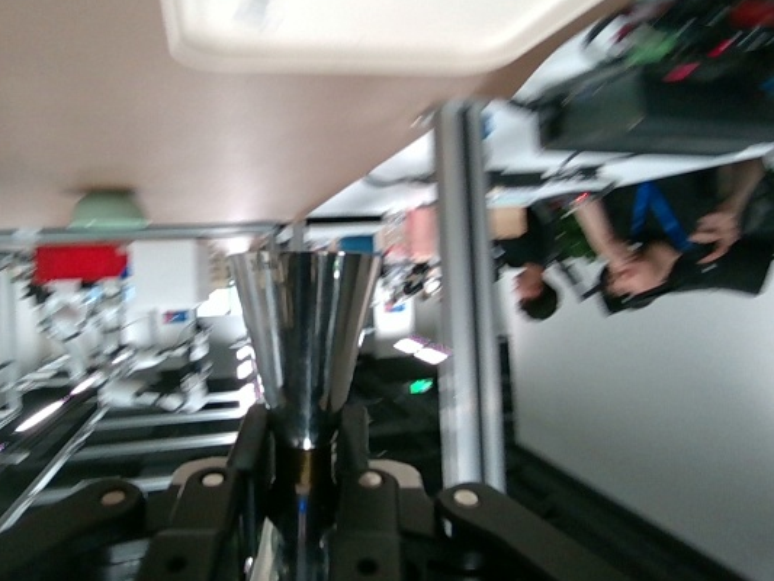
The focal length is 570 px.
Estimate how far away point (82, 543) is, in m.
0.098
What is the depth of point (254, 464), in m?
0.128
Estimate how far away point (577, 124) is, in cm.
49.2
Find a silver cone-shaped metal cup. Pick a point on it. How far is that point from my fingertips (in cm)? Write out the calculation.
Where the fingertips would meet: pixel (304, 458), depth ≈ 16.4 cm
Silver cone-shaped metal cup: pixel (304, 298), depth ≈ 13.3 cm
Ahead = object depth - fingertip depth = 13.3 - 16.4 = -3.1 cm
Right of the fingertips ≈ 0.2 cm
Down from the fingertips ≈ -5.0 cm
Straight-line distance = √(ahead² + right² + down²) = √((-3.1)² + 0.2² + (-5.0)²) = 5.9 cm
